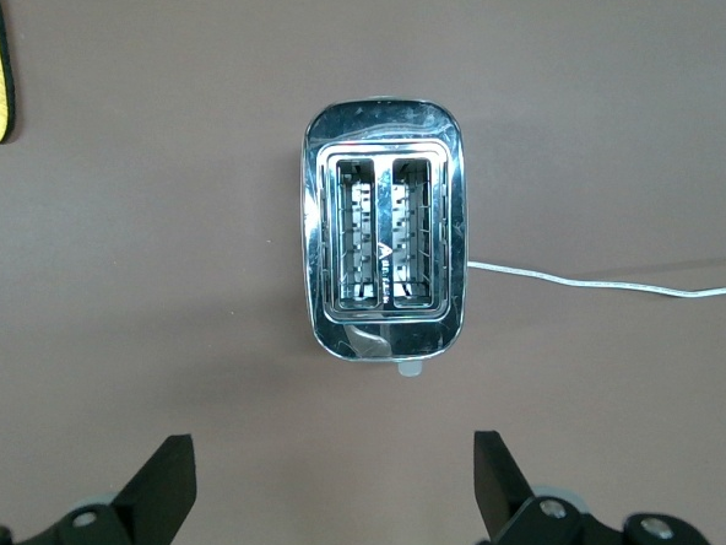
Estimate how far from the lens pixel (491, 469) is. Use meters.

0.128 meters

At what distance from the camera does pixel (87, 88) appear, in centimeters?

60.8 centimeters

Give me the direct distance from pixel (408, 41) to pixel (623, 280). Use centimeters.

42.1 centimeters

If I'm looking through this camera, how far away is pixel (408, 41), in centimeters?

59.6 centimeters

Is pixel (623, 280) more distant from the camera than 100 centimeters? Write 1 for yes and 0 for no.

0

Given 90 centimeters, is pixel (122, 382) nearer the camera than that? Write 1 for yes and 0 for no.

1

